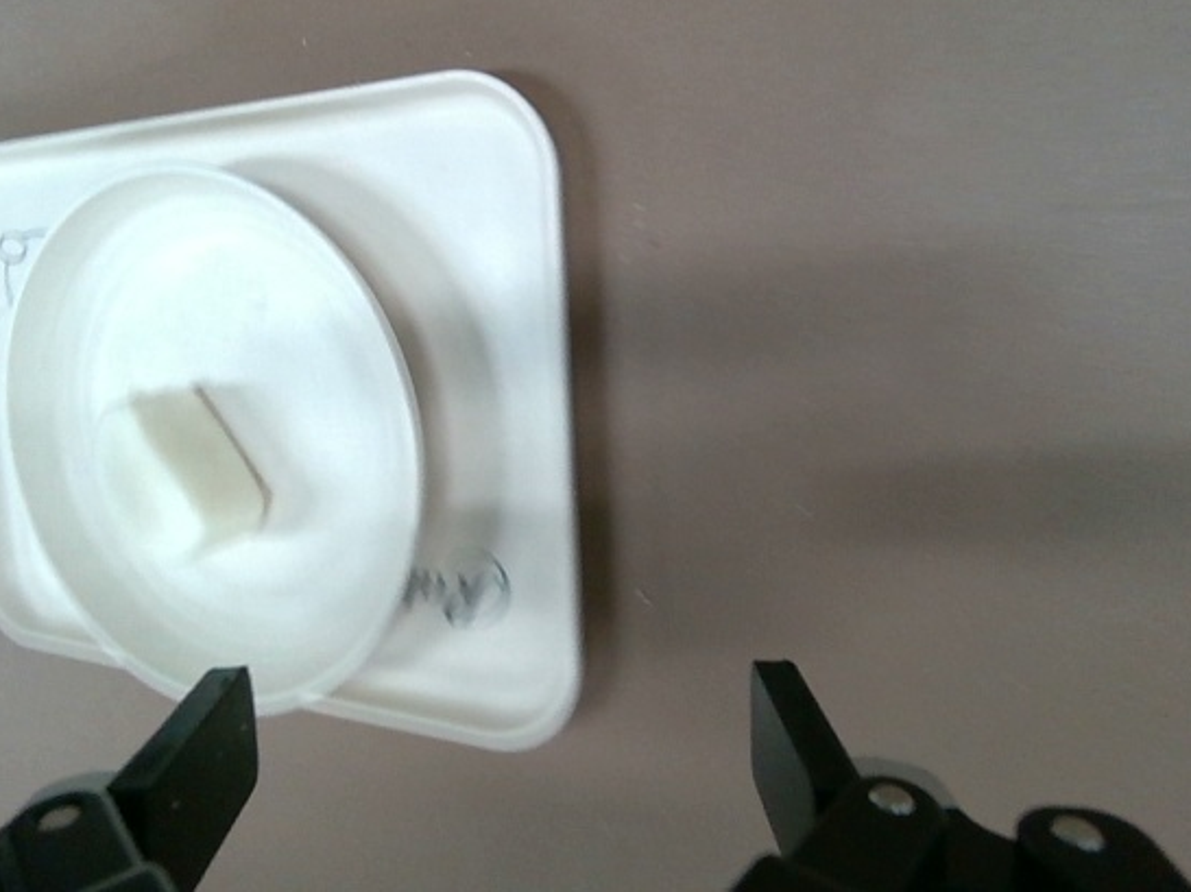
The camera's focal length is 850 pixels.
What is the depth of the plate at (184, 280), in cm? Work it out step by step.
Physical span ≈ 19.9 cm
Opposite edges: (102, 188), (332, 687)
Span in the image = √((332 − 102)² + (687 − 188)²) = 549 px
Depth = focal length × physical span / span in the image = 850 × 19.9 / 549 = 30.8 cm
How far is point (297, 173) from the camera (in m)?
0.289
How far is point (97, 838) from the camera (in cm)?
9.9
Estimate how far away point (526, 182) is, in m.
0.256
